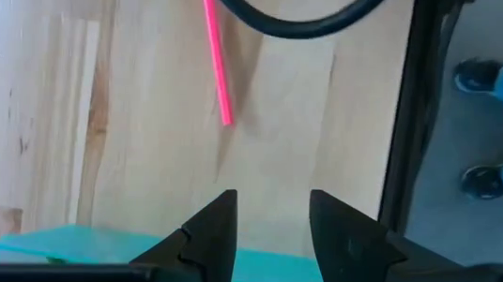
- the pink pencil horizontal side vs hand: left
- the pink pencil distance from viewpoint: 23 centimetres
